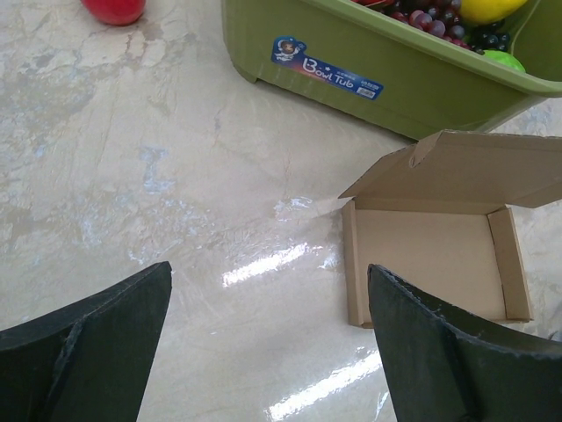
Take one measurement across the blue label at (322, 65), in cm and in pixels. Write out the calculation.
Real span: about 11.9 cm
Endpoints: (273, 46), (382, 90)
Span in pixels = sqrt((382 - 273)^2 + (90 - 46)^2) = 118 px
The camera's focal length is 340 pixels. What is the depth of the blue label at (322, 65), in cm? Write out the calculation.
Distance from the camera = focal length * real span / span in pixels = 340 * 11.9 / 118 = 34.3 cm
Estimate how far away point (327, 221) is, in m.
0.39
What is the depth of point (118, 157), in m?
0.37
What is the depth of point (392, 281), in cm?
11.7
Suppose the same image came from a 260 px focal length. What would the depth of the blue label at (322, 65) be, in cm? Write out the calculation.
Distance from the camera = focal length * real span / span in pixels = 260 * 11.9 / 118 = 26.2 cm
